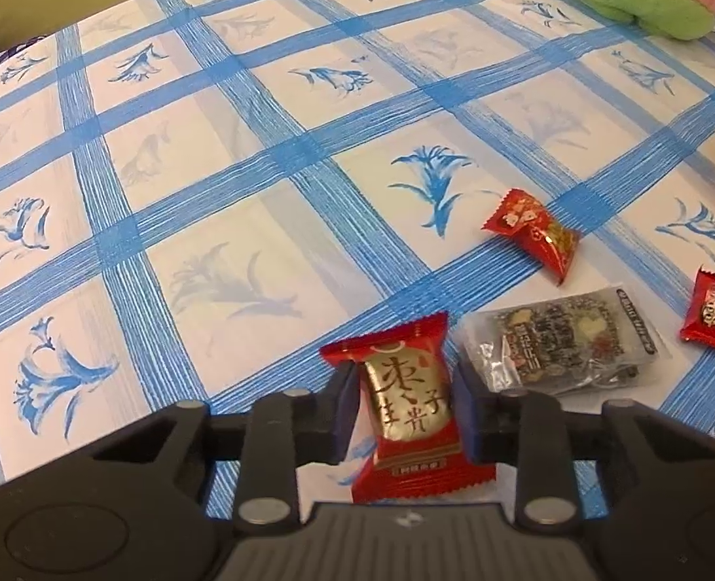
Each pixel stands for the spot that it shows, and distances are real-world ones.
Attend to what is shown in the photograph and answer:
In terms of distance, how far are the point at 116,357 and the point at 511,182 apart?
224 millimetres

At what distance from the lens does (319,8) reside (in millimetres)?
378

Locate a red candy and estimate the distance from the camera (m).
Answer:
(710, 309), 0.190 m

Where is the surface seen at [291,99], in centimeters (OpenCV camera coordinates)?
(-4.5, -12.4, 30.2)

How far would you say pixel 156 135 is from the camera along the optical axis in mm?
288

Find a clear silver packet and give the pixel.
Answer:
(562,345)

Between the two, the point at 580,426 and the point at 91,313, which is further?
the point at 91,313

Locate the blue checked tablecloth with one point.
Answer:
(291, 113)

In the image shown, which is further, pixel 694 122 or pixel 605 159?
pixel 694 122

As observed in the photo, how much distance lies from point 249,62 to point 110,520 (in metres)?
0.34

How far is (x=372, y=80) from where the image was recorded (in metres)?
0.31

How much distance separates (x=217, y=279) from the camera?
0.23m

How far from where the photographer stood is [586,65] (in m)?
0.33

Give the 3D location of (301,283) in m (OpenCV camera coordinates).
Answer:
(-0.026, -0.003, 0.225)

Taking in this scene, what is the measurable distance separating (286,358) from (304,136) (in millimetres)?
142

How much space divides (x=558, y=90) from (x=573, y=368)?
0.742ft

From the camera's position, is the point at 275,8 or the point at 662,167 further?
the point at 275,8

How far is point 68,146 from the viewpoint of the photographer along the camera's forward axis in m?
0.29

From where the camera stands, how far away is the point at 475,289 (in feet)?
0.72

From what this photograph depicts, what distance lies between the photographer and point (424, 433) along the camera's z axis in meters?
0.14
